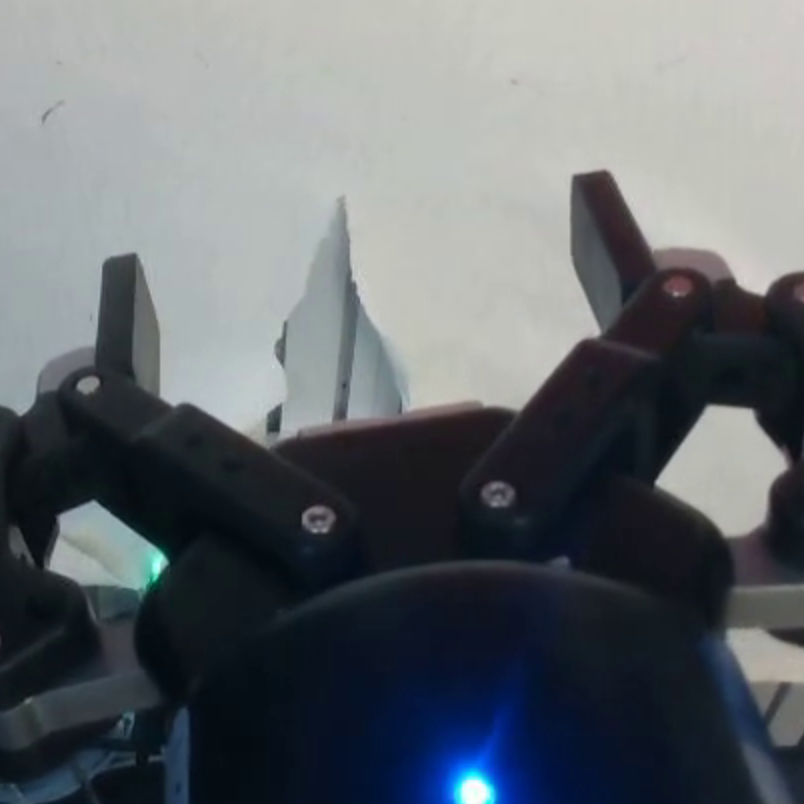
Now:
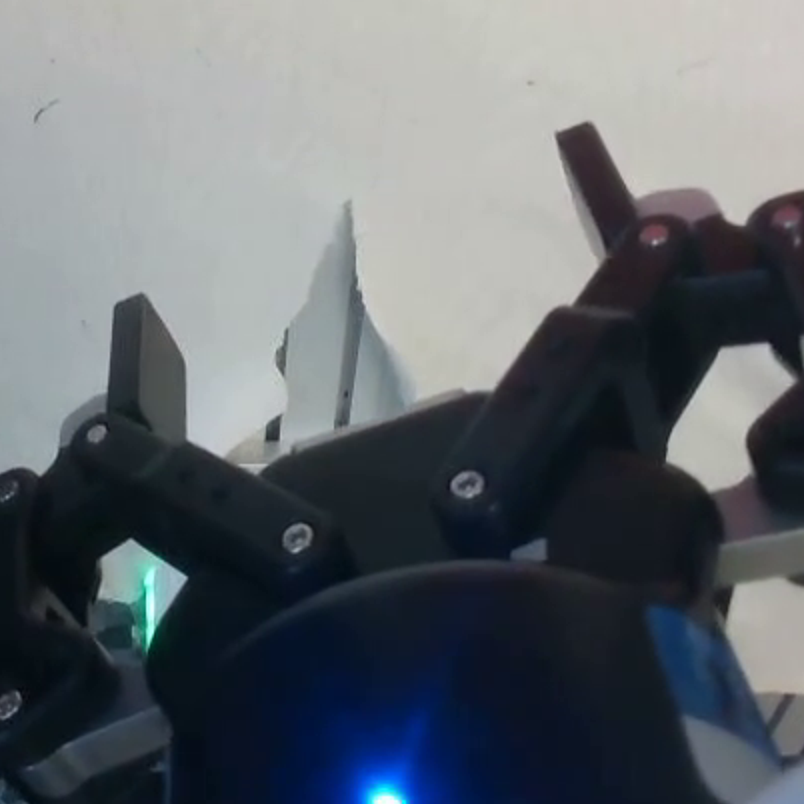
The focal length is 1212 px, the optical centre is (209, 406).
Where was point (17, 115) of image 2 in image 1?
[24, 116]
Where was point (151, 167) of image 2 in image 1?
[152, 165]
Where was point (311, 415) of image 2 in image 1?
[310, 405]
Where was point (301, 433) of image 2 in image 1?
[301, 423]
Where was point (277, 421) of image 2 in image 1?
[277, 411]
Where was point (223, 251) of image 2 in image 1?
[222, 245]
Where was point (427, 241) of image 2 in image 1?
[419, 235]
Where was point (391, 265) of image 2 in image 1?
[384, 258]
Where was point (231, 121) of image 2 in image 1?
[228, 120]
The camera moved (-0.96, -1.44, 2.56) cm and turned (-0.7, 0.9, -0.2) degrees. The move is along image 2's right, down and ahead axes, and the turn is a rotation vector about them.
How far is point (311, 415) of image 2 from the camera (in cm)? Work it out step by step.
In image 1: (310, 405)
Lens distortion: small
Without the rotation = (310, 405) rotated by (0.7, -0.9, 0.2) degrees = (291, 391)
Parallax in y = 391 - 415 = -24 px
Pixels from centre = 391 - 406 = -15 px
Depth = (focal length * move down - pixels from centre * move ahead) / parallax = (1212 * (-1.44) - (-15) * 2.56) / (-24) = (-1745.28 - (-38.4)) / (-24) = -1706.88 / (-24) = 71.1 cm
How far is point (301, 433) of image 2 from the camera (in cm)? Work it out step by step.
In image 1: (301, 423)
Lens distortion: small
Without the rotation = (301, 423) rotated by (0.7, -0.9, 0.2) degrees = (282, 408)
Parallax in y = 408 - 433 = -25 px
Pixels from centre = 408 - 406 = 2 px
Depth = (focal length * move down - pixels from centre * move ahead) / parallax = (1212 * (-1.44) - 2 * 2.56) / (-25) = (-1745.28 - 5.12) / (-25) = -1750.4 / (-25) = 70.0 cm
